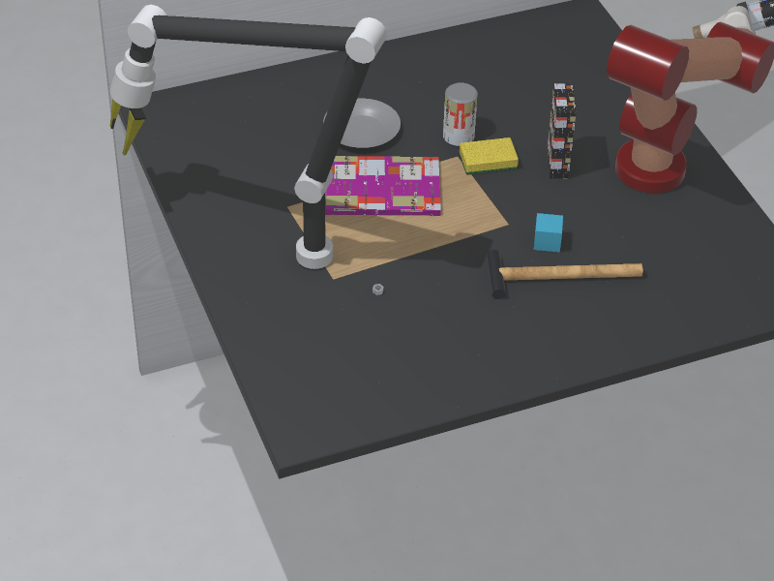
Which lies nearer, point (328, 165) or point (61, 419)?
point (328, 165)

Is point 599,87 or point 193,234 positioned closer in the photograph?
point 193,234

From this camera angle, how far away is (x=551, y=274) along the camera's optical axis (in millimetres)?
3497

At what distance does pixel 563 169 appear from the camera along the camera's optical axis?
370.7 centimetres

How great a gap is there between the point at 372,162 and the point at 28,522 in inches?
47.22

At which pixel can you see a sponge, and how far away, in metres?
(489, 156), 3.724 metres

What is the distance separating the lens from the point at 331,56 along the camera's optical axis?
157.40 inches

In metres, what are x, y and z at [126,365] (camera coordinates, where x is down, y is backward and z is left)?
(0.186, -4.507, 0.646)

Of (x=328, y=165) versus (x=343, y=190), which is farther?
(x=343, y=190)

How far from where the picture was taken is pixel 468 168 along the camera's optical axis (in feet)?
12.18

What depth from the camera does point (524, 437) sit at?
14.330ft

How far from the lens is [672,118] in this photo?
3.58 meters

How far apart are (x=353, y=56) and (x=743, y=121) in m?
2.37

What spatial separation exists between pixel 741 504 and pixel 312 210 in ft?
4.65

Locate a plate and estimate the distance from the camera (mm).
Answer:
(371,124), 3829 mm

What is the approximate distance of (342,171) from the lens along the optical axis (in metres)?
3.70

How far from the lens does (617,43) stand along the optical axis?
3415 millimetres

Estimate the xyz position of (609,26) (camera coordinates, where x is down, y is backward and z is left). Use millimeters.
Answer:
(-594, -4097, -500)

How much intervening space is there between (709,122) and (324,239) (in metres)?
2.06
